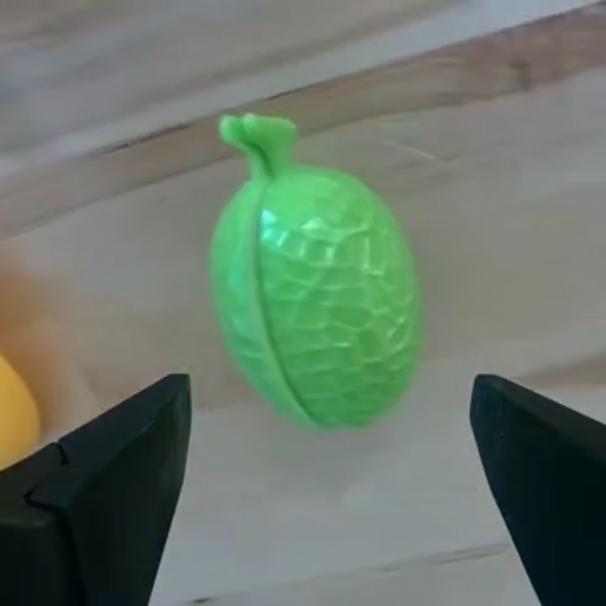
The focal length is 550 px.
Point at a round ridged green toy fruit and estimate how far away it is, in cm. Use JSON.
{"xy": [313, 278], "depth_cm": 12.7}
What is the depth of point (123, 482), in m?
0.071
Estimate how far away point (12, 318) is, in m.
0.167
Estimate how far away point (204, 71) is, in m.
0.138
